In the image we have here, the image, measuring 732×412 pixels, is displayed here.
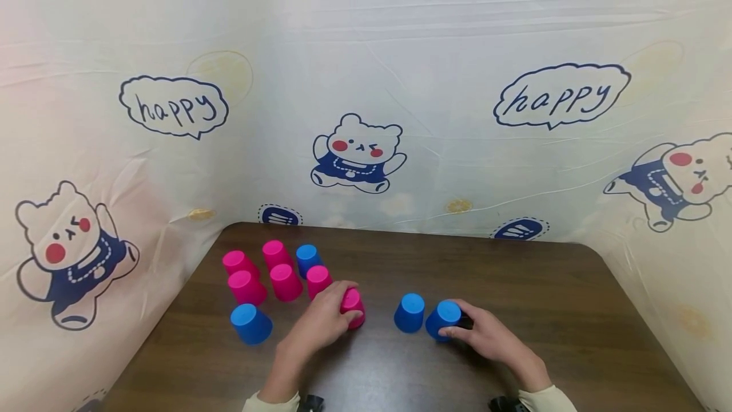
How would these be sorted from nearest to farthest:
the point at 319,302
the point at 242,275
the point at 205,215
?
the point at 319,302, the point at 242,275, the point at 205,215

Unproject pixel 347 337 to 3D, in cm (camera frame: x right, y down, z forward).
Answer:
(-5.6, 28.8, 53.0)

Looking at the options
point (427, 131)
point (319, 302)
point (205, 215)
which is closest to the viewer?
point (319, 302)

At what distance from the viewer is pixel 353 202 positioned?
65.9 cm

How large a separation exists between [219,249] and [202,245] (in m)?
0.048

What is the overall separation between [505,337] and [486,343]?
0.033 m

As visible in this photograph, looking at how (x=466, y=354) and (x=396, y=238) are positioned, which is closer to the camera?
(x=466, y=354)

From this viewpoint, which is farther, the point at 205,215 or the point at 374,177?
the point at 205,215

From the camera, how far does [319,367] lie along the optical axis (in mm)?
490

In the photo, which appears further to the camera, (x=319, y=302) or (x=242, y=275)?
(x=242, y=275)

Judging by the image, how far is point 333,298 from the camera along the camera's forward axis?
0.434 m

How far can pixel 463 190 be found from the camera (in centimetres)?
58.8

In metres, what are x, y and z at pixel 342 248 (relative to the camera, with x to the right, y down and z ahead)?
(-0.089, 0.125, 0.697)

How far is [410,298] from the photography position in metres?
0.499

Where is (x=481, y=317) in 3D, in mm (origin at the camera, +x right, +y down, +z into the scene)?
(183, 215, 465)

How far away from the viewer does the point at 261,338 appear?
52.5 centimetres

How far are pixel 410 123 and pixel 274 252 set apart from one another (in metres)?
0.413

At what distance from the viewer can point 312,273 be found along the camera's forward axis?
21.24 inches

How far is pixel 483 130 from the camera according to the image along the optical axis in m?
0.461

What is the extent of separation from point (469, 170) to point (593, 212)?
1.184 feet

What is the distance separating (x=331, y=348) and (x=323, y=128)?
46.4cm

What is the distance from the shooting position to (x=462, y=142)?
1.592ft

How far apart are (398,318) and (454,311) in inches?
4.85
